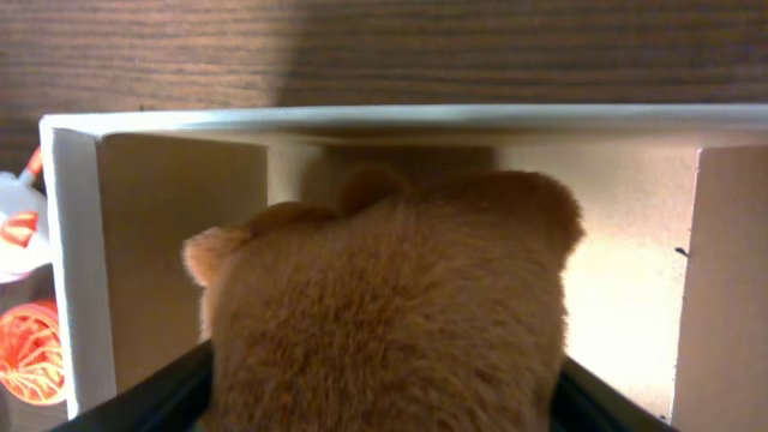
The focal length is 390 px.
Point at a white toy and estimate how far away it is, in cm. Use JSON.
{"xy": [25, 256], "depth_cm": 17.7}
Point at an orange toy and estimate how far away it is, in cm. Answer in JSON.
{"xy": [30, 343], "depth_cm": 18.8}
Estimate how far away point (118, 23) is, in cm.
18.6
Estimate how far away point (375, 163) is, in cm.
17.2
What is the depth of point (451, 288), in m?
0.069
